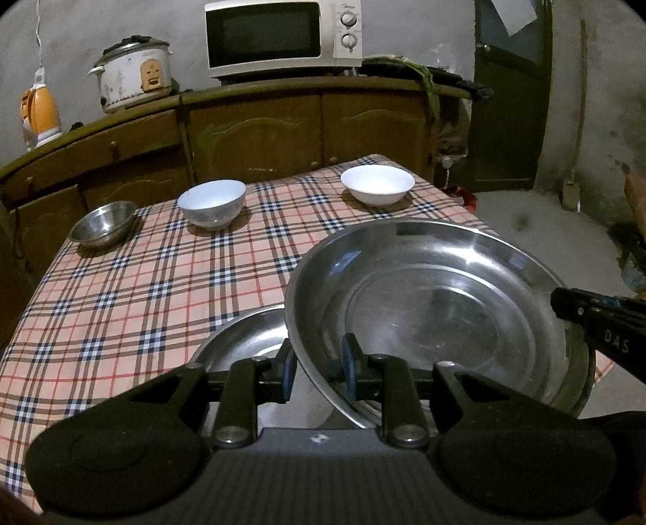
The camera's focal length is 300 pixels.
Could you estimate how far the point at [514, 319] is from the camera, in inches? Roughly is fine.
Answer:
8 inches
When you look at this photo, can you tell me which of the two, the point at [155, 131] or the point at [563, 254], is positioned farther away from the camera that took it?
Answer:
the point at [563, 254]
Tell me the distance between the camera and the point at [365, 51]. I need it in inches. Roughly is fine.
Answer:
42 inches
